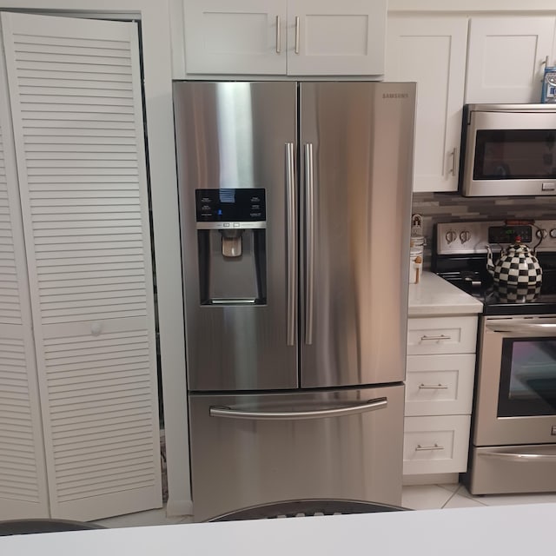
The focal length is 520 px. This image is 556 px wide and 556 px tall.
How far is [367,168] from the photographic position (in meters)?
1.87

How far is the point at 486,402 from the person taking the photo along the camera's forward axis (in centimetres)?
228

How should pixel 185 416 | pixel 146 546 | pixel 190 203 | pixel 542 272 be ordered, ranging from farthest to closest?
pixel 542 272 → pixel 185 416 → pixel 190 203 → pixel 146 546

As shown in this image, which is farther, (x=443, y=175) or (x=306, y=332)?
(x=443, y=175)

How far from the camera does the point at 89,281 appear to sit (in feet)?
6.71

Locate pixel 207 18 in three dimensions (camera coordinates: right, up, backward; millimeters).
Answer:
(-261, 954, -1909)

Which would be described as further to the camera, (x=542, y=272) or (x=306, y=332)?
(x=542, y=272)

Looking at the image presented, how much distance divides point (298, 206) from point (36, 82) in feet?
3.42

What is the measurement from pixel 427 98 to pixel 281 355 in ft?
4.52

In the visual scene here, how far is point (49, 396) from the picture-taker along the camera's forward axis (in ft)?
6.79

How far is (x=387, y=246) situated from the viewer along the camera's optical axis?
6.34 feet

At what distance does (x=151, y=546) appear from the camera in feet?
2.59

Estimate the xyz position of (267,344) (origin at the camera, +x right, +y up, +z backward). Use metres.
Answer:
(-0.04, -0.25, -1.96)

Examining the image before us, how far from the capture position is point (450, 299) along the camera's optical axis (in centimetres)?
229

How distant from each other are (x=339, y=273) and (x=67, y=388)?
1181 mm

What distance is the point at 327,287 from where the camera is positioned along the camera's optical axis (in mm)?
1929

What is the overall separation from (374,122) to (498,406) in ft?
4.45

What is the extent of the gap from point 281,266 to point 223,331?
0.33m

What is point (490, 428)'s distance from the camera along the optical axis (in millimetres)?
2312

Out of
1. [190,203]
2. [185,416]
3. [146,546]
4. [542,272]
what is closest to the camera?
[146,546]

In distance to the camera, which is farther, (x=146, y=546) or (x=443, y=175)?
(x=443, y=175)

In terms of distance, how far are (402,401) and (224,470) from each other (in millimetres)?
758

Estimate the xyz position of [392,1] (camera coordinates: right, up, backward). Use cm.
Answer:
(50, 121, -226)
